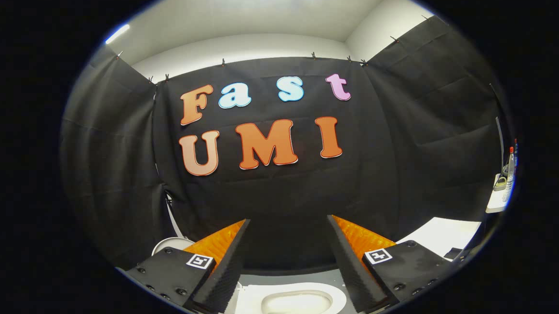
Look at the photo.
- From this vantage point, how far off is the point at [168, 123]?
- Roughly 108.6 cm from the viewpoint.
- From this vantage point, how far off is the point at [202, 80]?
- Roughly 112.7 cm from the viewpoint.
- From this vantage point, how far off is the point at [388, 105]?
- Roughly 109.9 cm from the viewpoint.
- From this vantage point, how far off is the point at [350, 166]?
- Roughly 111.8 cm from the viewpoint.
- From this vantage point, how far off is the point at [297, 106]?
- Roughly 112.4 cm from the viewpoint.
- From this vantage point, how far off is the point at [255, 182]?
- Roughly 108.5 cm from the viewpoint.
